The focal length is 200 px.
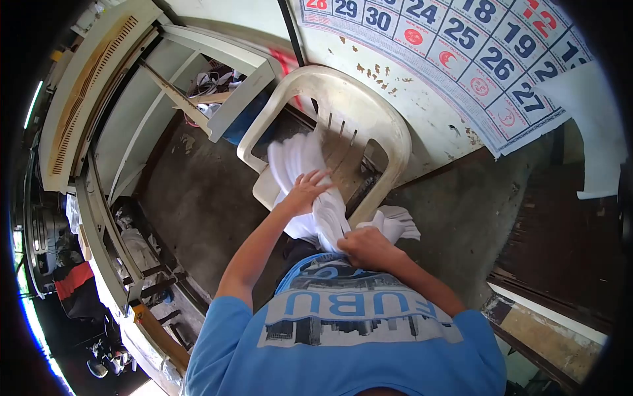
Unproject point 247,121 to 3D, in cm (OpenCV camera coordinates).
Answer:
(-36.5, -40.7, 97.6)

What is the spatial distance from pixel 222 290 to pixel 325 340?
8.14 inches

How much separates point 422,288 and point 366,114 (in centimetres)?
52.7

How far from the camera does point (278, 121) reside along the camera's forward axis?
55.52 inches

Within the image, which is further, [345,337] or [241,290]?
[241,290]

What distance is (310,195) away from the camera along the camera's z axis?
0.51 meters

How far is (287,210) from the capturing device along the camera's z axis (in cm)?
45.5

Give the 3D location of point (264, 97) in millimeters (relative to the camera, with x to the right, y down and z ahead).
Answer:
(-267, -517, 924)

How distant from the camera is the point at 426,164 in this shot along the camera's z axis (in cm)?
67.6

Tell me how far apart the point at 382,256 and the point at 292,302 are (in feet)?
0.59

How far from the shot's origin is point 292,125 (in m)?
1.35

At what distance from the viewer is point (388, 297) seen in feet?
0.78

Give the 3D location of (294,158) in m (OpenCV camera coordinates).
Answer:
(-0.078, -0.143, 0.722)

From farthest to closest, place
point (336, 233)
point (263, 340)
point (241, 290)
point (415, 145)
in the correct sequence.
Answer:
point (415, 145)
point (336, 233)
point (241, 290)
point (263, 340)

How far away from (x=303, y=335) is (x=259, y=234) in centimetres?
25.5

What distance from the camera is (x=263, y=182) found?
908 millimetres

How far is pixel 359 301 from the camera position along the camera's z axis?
0.24 meters

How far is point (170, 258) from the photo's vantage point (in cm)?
138.6

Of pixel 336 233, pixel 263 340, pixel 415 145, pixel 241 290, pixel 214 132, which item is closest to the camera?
pixel 263 340

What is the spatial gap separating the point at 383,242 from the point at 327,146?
2.133ft

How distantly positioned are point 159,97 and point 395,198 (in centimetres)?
147.8

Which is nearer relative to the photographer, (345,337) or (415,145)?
(345,337)
